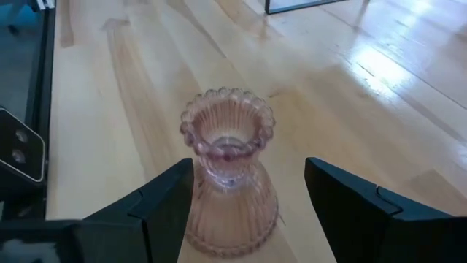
Input: would 2 cm of forward travel leave the gripper short of the ribbed amber holder @ (228, 119)
(Y/N)
Output: N.
Input: Determine whether the gripper is lined up with the ribbed amber holder @ (228, 119) to a tolerance of 1 cm. (Y/N)
Output: N.
